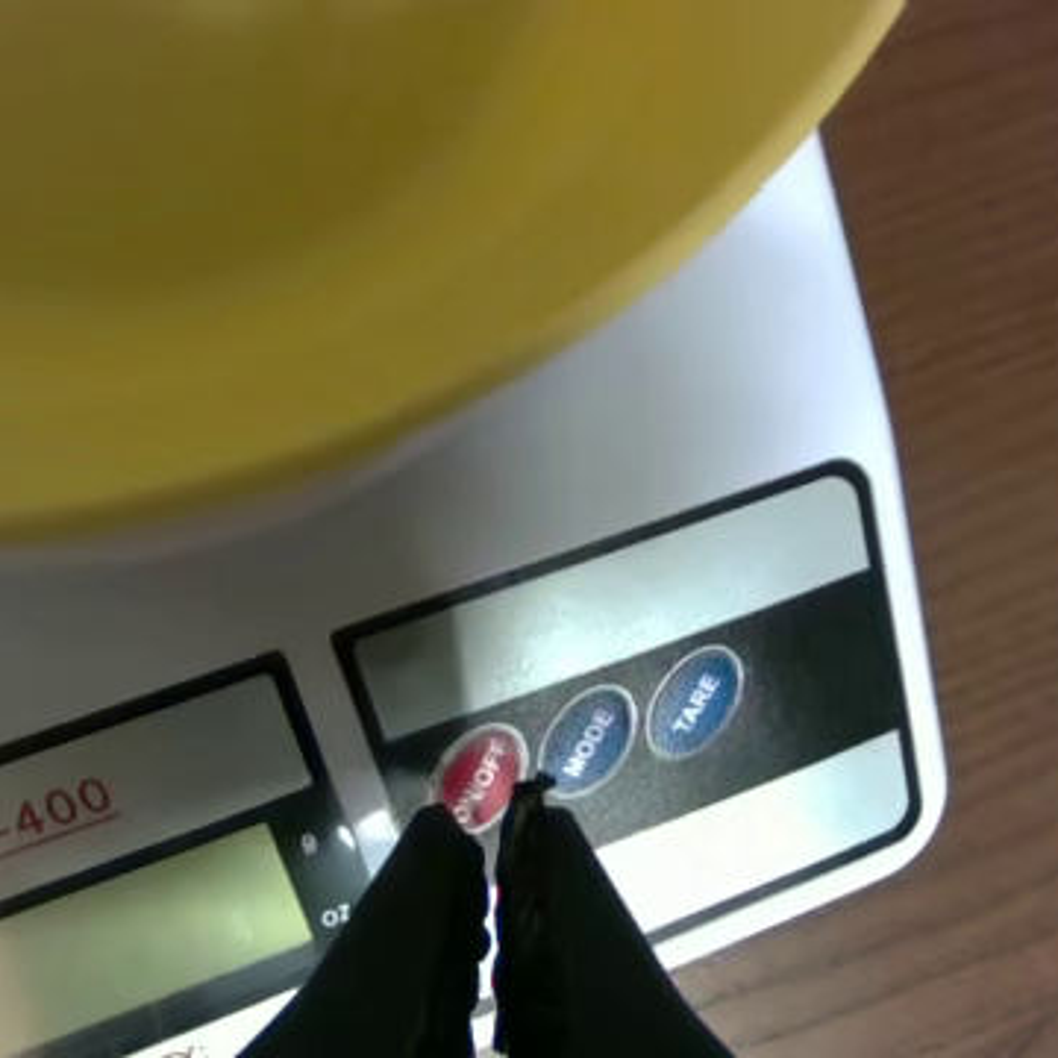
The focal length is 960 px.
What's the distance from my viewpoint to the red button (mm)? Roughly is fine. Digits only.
115

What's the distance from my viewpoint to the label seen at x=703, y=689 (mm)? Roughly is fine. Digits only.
119

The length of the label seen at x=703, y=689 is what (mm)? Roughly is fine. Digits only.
16

